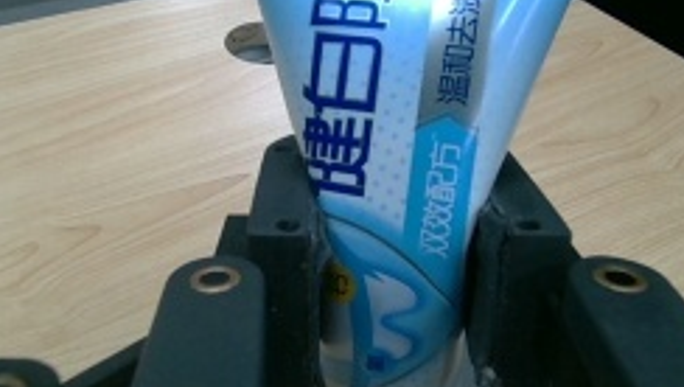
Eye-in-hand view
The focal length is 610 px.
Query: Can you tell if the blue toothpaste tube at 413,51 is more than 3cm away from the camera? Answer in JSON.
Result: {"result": true}
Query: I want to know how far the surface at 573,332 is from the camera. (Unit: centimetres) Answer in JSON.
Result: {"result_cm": 7.0}
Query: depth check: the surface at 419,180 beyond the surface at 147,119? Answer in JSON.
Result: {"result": false}
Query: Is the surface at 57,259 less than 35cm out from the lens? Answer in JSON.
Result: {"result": true}
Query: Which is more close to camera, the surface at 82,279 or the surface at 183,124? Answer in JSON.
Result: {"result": "surface at 82,279"}
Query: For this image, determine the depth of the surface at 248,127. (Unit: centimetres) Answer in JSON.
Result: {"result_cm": 31.9}
